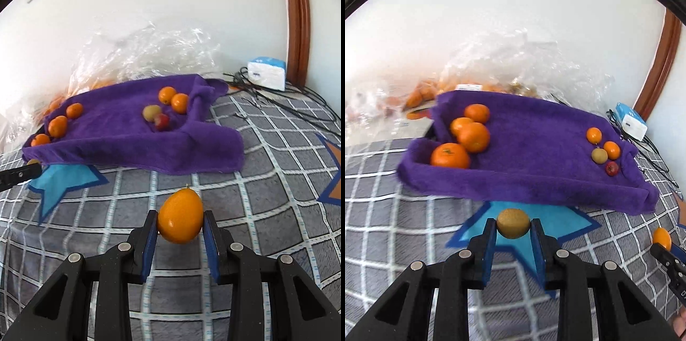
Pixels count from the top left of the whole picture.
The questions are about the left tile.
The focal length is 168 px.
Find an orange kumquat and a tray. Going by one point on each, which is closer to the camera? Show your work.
Orange kumquat: pixel (180, 219), depth ≈ 10.2 cm
Tray: pixel (128, 153), depth ≈ 17.7 cm
Comparison: 10.2 < 17.7
Closer to the camera: orange kumquat
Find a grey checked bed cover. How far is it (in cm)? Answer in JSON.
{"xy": [259, 194], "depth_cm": 14.0}
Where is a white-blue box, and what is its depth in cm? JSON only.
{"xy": [267, 72], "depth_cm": 28.2}
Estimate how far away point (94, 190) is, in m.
0.174
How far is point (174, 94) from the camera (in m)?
0.258
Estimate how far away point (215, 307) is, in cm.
8.5
